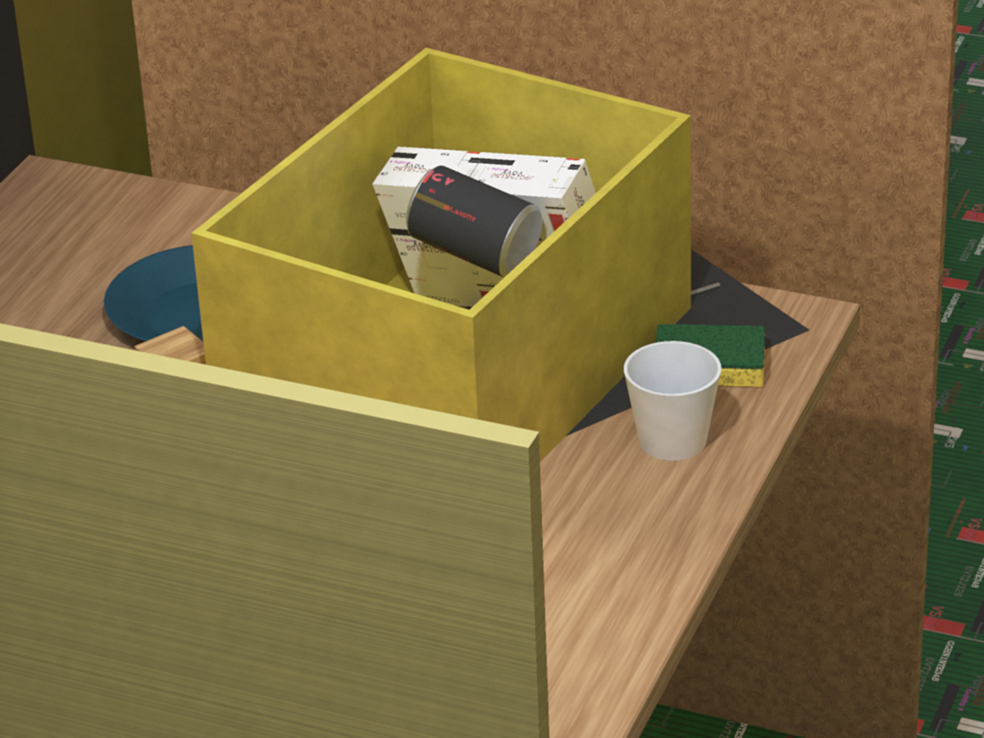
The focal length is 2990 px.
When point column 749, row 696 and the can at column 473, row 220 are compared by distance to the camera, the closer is the can at column 473, row 220.
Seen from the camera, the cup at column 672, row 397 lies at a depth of two hundred seventy-one centimetres.
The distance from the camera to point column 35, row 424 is two hundred twenty-two centimetres.
